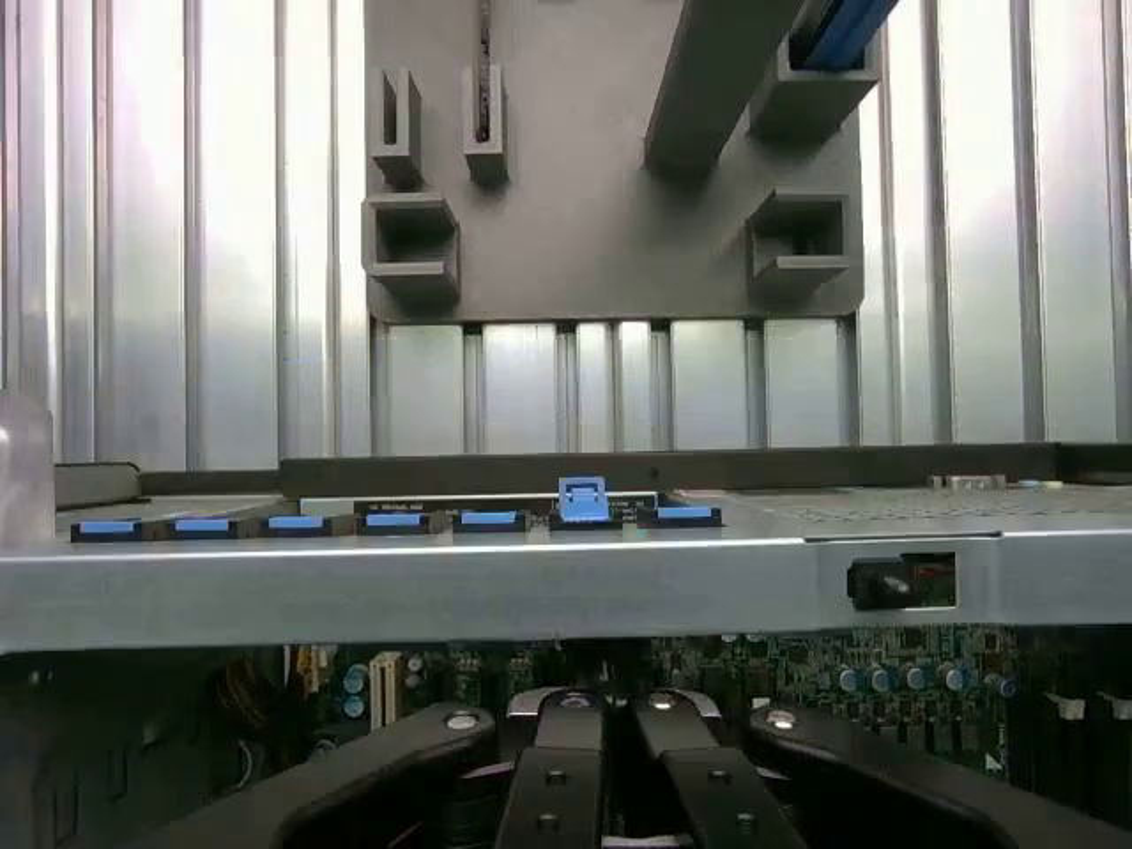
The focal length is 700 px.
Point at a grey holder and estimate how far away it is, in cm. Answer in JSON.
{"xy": [395, 110], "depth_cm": 28.1}
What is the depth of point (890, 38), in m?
0.305
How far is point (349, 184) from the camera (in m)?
0.302
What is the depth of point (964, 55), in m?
0.304
